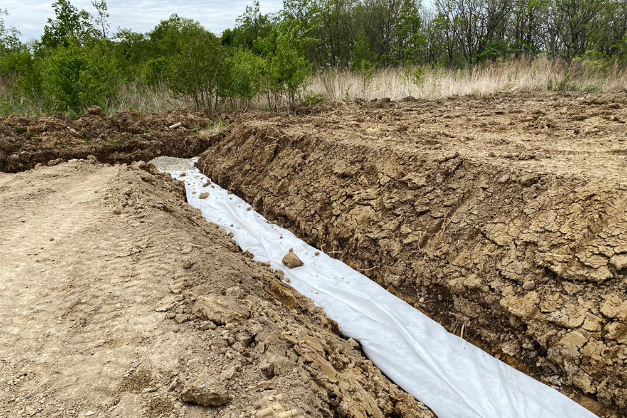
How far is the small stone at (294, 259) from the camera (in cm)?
402.7
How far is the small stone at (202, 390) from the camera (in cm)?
187.7
